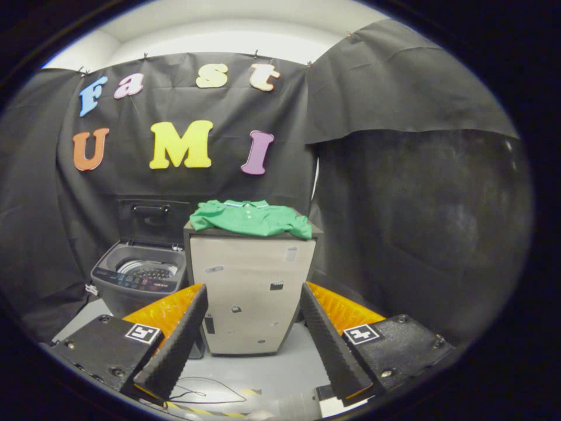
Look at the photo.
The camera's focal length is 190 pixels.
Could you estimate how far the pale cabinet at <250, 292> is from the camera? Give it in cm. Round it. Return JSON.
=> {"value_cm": 54}
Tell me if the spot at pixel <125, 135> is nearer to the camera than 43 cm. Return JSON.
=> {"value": false}
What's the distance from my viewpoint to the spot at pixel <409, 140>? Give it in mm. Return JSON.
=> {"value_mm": 499}
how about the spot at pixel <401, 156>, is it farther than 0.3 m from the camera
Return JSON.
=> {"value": true}
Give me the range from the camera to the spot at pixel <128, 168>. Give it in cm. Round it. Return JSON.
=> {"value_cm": 83}
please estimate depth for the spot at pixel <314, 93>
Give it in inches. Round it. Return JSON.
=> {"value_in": 36}
